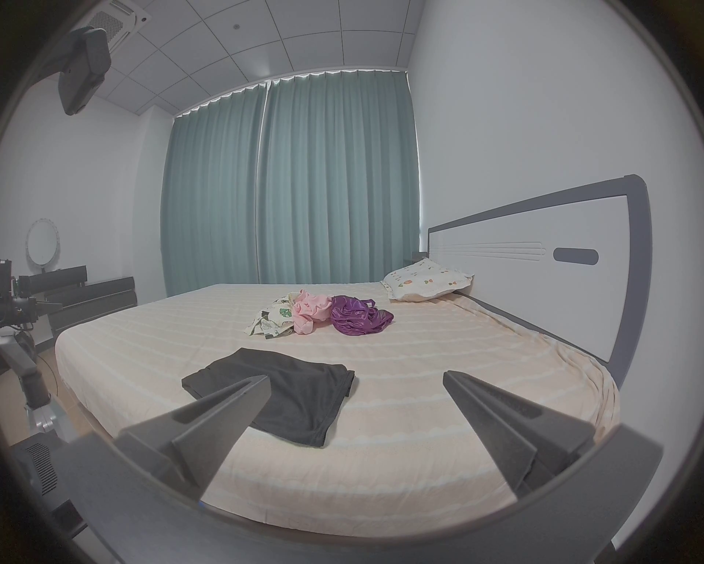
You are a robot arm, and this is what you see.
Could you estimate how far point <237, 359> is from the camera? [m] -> 0.40
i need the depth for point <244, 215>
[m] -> 1.86
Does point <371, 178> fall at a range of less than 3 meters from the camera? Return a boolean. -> True
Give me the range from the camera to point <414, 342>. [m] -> 0.53
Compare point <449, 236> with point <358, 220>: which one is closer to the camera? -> point <449, 236>
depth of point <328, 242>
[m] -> 1.91
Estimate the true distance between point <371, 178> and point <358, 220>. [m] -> 0.47
